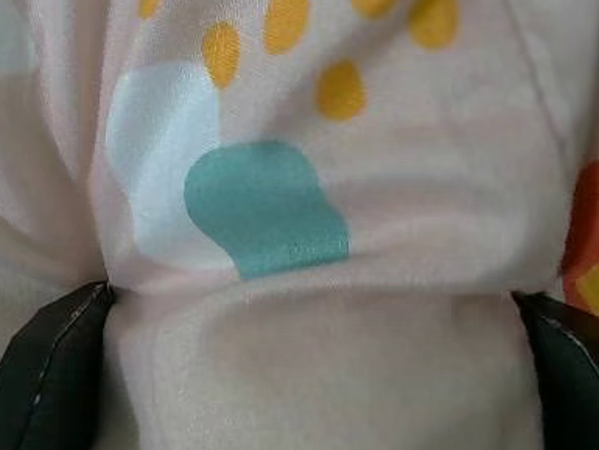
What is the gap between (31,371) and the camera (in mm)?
80

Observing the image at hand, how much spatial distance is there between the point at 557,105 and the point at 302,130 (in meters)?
0.032

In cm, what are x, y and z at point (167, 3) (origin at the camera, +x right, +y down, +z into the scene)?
(-1.7, -2.8, 7.9)

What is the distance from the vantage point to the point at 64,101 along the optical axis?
100 mm

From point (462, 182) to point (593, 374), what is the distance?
1.18 inches

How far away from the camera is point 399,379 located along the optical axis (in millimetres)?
83

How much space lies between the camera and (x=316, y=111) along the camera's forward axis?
0.264ft

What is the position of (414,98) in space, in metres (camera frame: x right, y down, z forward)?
(0.014, -0.016, 0.080)

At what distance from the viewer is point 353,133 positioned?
8.1 cm

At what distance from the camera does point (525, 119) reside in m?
0.082

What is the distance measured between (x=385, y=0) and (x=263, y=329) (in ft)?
0.144

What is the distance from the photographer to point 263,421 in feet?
0.254

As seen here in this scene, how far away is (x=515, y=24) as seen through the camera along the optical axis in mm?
79

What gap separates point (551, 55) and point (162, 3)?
4.9 centimetres

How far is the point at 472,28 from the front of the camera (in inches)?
3.09

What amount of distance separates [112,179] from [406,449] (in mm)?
56

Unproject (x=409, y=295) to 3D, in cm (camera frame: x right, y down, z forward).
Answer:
(1.5, 1.0, 8.8)

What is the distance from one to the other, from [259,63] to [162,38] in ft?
0.045
